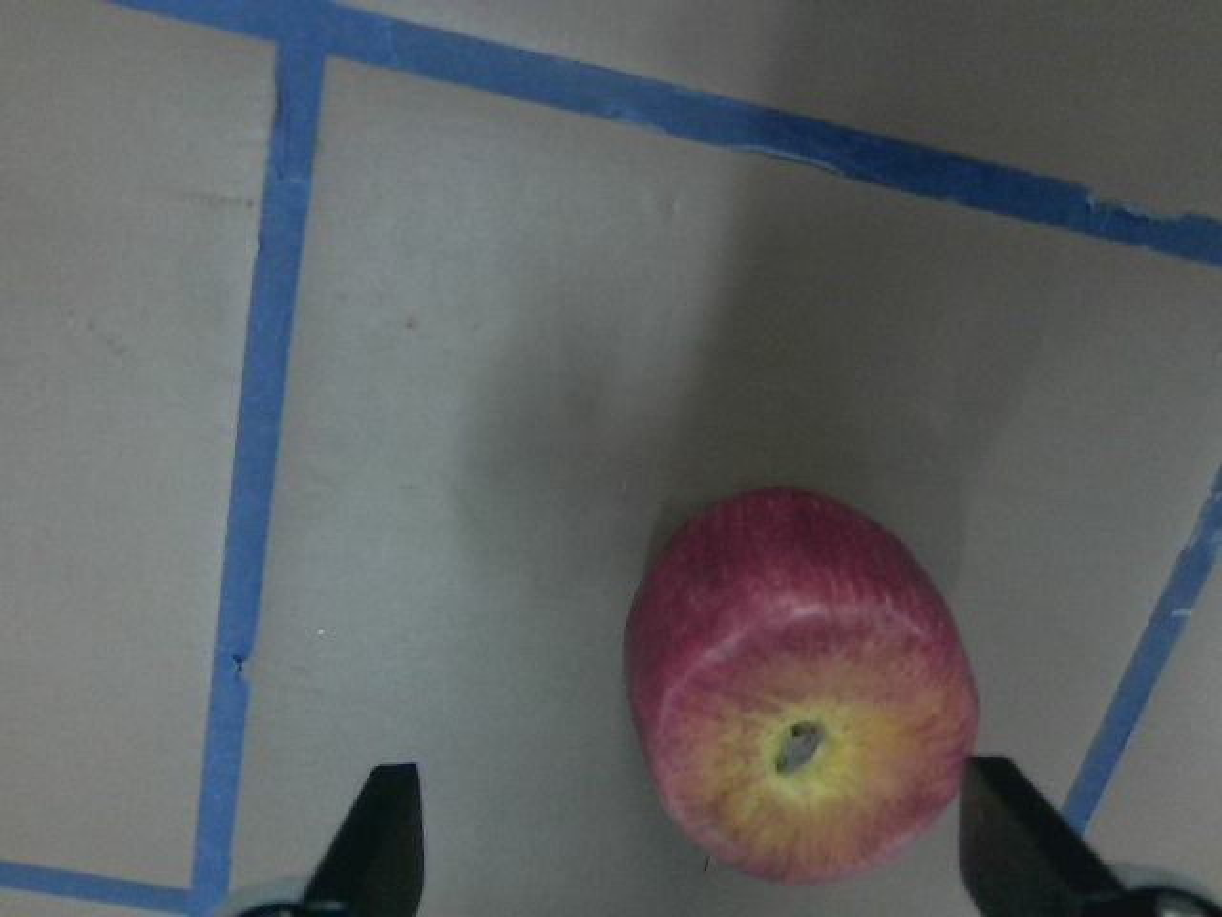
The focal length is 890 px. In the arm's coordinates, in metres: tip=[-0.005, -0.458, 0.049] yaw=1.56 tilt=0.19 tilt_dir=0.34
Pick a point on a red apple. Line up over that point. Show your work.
Red apple: pixel (804, 696)
Spot straight below the gripper: (677, 744)
Gap right in the image ≈ 0.024 m
Gap up in the image ≈ 0.009 m
Image right, in the arm's axes = (cos(yaw), sin(yaw)) = (cos(1.56), sin(1.56)) = (0.011, 1.000)
Image up, in the arm's axes = (-sin(yaw), cos(yaw)) = (-1.000, 0.011)
Move = gap right × image right + gap up × image up = 0.024 × (0.011, 1.000) + 0.009 × (-1.000, 0.011) = (-0.009, 0.024) m
Target = tip + move = (-0.005, -0.458) + (-0.009, 0.024) = (-0.014, -0.434) m
Length of the move = √((-0.009)² + 0.024²) = 0.026 m
Lined up before the move (within 0.02 m)? 0.026 ≥ 0.02, so no
